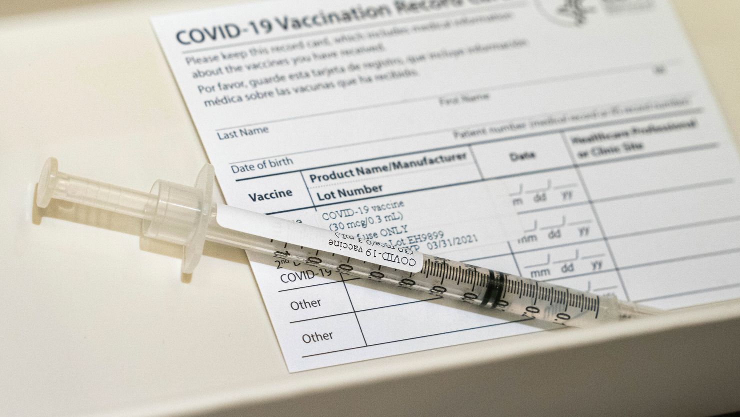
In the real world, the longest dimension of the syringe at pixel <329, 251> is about 4.6 in.
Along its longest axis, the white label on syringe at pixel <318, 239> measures 1.6 in.
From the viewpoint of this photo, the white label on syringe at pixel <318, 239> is 7.3 in away.
